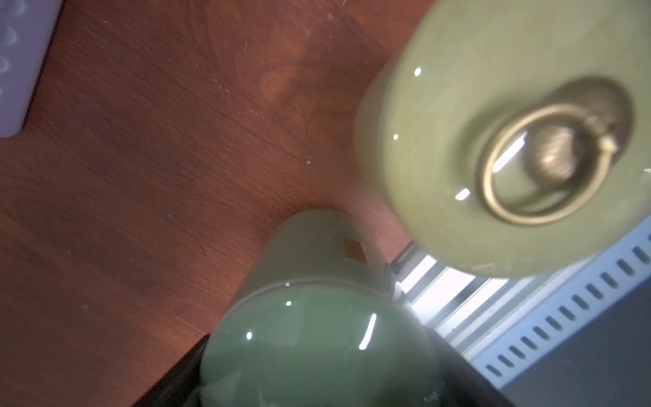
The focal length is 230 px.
closest to lens, the surface at x=91, y=77 or the surface at x=417, y=380:
The surface at x=417, y=380.
camera range gap the surface at x=230, y=16 over the surface at x=436, y=216:
0.065 metres.
the surface at x=400, y=37 camera range:
0.125 metres.
the surface at x=217, y=185 camera distance:
0.152 metres.
the surface at x=454, y=32 distance from viewpoint:
0.047 metres.
Euclidean the surface at x=417, y=380–the surface at x=436, y=216:
0.044 metres.
